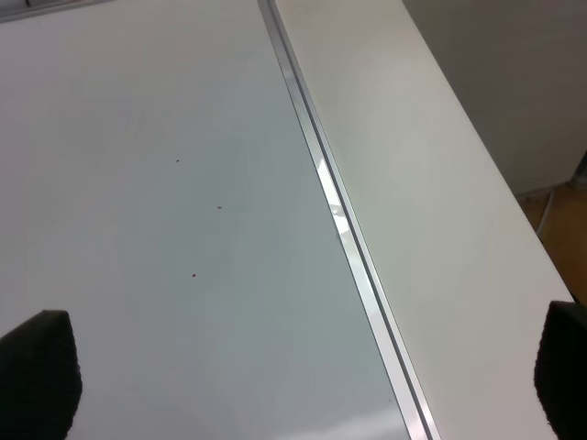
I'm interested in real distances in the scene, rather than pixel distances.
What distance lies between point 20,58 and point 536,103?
834 millimetres

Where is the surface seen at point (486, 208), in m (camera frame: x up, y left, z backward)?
(0.010, -0.152, -0.447)

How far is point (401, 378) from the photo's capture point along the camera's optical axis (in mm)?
363

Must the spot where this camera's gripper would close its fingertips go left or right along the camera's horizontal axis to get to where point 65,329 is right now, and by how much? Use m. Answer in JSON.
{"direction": "left", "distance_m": 0.049}

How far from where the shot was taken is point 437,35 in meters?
0.83

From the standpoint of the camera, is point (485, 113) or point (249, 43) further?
point (485, 113)

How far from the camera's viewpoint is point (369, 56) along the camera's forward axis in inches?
22.43

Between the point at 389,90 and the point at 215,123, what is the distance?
0.555 ft

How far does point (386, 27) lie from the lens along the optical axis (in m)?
0.60

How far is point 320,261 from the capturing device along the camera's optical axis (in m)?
0.42

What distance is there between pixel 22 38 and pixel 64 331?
1.908 ft

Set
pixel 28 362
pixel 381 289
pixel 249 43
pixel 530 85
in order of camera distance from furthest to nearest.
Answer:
pixel 530 85
pixel 249 43
pixel 381 289
pixel 28 362

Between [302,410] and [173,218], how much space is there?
7.23 inches

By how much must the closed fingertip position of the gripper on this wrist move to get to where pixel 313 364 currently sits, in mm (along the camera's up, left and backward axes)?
(-65, -9, -249)

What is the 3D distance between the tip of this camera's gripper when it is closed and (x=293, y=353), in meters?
0.26

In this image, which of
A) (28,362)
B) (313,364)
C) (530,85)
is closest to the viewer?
(28,362)

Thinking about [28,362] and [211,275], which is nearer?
[28,362]

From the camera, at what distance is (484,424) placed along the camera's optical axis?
0.34m

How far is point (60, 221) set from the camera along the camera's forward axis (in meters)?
0.45

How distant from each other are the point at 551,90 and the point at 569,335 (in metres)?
0.99

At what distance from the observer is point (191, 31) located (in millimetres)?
599

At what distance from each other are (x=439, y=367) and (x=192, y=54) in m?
0.39

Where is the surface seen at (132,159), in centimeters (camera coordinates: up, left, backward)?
(5.3, 14.1, -48.6)

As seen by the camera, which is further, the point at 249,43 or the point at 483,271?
the point at 249,43

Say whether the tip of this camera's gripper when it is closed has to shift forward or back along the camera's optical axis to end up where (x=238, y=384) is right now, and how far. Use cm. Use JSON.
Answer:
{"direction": "forward", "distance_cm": 24.1}

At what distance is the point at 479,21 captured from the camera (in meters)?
0.82

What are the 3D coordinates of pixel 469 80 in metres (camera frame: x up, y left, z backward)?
(0.231, -0.285, -0.925)
